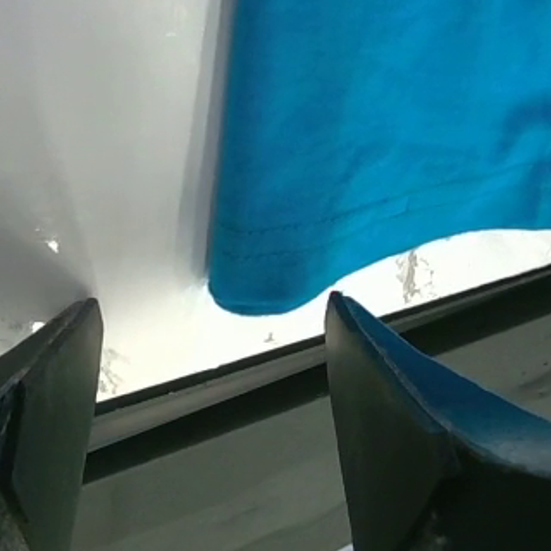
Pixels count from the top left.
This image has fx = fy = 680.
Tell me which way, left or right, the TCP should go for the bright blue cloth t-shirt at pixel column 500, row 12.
To bring the tool in line with the bright blue cloth t-shirt at pixel column 500, row 12, nudge it right.
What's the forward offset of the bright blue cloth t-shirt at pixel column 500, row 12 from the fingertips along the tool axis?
Counting only the direction the gripper points, the bright blue cloth t-shirt at pixel column 500, row 12 is ahead of the jaw tips by 5.8 cm.
